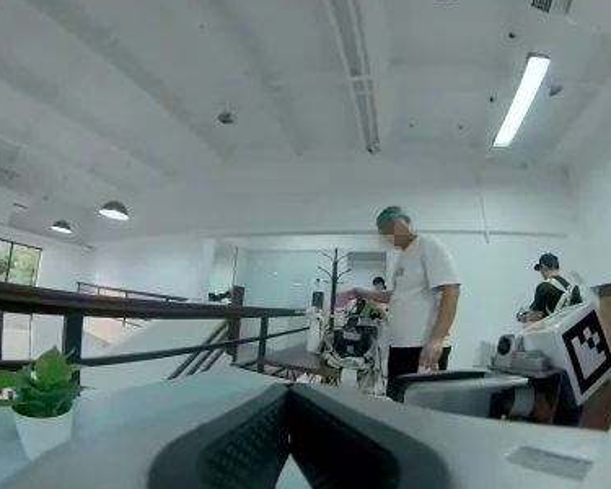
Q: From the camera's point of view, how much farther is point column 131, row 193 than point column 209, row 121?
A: 1.62 m
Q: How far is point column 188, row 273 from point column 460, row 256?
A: 4.44 m
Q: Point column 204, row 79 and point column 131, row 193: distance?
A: 3.88 m
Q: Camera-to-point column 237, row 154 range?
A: 4.37 m
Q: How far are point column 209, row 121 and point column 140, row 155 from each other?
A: 1.74 m
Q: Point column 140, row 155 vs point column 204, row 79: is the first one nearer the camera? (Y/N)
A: N
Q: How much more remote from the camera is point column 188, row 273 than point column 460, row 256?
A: 1.19 m
